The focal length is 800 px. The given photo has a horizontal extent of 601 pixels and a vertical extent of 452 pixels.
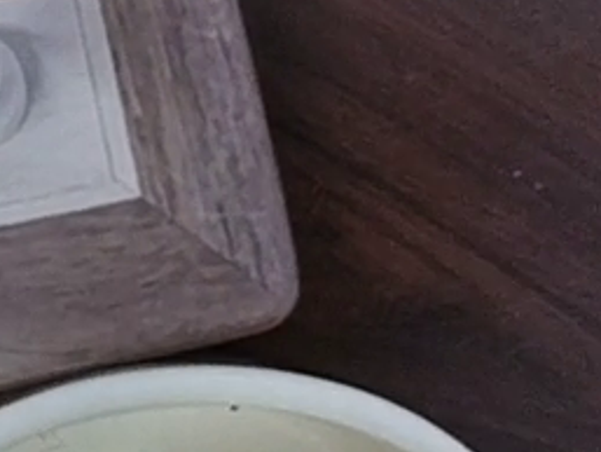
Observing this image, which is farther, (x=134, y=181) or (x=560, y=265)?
(x=560, y=265)

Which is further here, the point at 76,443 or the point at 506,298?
the point at 506,298

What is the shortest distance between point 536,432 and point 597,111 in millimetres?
67

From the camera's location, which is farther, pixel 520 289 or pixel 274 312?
pixel 520 289

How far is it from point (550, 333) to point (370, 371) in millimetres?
39

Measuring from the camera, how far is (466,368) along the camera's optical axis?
14.8 cm

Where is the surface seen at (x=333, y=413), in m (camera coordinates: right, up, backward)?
(0.005, -0.024, -0.101)

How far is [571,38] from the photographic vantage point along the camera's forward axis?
0.16 meters

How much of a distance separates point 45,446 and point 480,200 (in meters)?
0.09

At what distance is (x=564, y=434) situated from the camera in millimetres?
153

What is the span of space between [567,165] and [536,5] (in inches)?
1.31

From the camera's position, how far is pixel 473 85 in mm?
153

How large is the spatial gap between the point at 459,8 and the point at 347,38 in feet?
0.08

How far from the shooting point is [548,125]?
15.7 cm

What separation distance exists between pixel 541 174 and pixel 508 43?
27 millimetres

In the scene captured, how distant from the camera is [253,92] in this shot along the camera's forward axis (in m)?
0.12

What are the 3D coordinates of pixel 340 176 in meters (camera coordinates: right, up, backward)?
(0.007, 0.009, -0.144)

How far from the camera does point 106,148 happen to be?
108 millimetres

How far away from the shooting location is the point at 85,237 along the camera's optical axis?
0.11 meters

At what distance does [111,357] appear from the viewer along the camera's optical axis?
0.352ft

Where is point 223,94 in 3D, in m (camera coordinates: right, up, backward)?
(-0.011, 0.019, -0.113)
